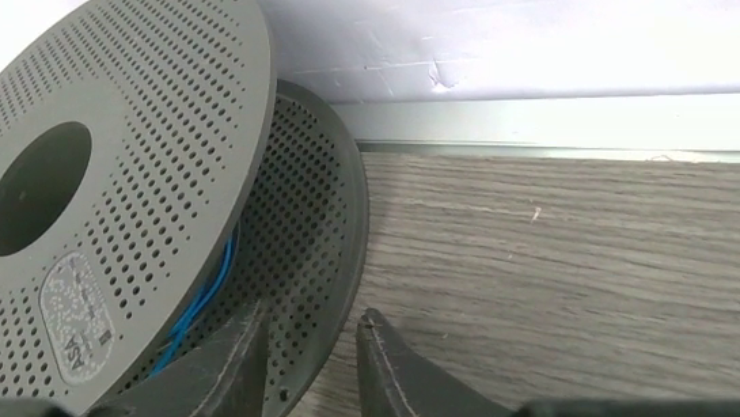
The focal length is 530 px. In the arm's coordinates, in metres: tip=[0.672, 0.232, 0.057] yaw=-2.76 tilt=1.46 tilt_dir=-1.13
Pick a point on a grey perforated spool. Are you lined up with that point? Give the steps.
Grey perforated spool: at (304, 224)
Going straight down, the gripper lands at: (349, 351)
Gap right in the picture: about -0.014 m
Gap up in the picture: about 0.049 m
Picture right, in the arm's axes = (cos(yaw), sin(yaw)) = (cos(-2.76), sin(-2.76)) = (-0.928, -0.372)
Picture up, in the arm's axes = (-sin(yaw), cos(yaw)) = (0.372, -0.928)
Move = gap right * picture right + gap up * picture up = -0.014 * (-0.928, -0.372) + 0.049 * (0.372, -0.928) = (0.031, -0.040) m
Target = tip + move = (0.672, 0.232) + (0.031, -0.040) = (0.703, 0.192) m
Length of the move = sqrt(0.031^2 + (-0.040)^2) = 0.051 m
Lined up (within 0.02 m)? 0.051 >= 0.02, so no
